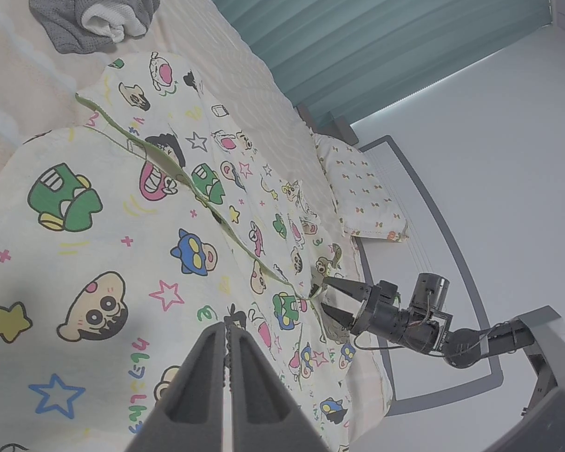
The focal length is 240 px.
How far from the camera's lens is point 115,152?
15.2 cm

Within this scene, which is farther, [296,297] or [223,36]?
[223,36]

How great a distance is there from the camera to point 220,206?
0.258 meters

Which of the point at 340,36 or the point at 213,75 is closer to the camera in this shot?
the point at 213,75

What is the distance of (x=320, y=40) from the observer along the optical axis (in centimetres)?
128.2

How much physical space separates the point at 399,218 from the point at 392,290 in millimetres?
864

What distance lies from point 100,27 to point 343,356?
1.899 feet

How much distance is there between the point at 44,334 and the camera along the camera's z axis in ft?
0.264

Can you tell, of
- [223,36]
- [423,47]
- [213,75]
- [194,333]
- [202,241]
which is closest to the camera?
[194,333]

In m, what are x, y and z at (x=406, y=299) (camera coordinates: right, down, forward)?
(0.555, 0.322, 1.026)

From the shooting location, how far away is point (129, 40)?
8.71 inches

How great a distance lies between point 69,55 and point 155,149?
138 mm

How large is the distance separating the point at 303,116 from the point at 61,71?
1692mm

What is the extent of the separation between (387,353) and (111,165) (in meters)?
1.161

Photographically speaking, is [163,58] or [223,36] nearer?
[163,58]

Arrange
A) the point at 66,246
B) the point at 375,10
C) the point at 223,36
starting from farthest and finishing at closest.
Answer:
the point at 375,10 > the point at 223,36 > the point at 66,246

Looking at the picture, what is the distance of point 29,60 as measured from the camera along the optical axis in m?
0.098

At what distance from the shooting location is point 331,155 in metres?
1.259

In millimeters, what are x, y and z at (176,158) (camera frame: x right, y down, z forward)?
(-99, -64, 207)

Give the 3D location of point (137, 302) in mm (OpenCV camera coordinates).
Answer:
(-95, 54, 139)

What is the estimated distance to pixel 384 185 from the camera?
53.31 inches

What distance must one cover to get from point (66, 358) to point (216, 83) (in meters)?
0.494

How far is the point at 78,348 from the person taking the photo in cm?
9.4
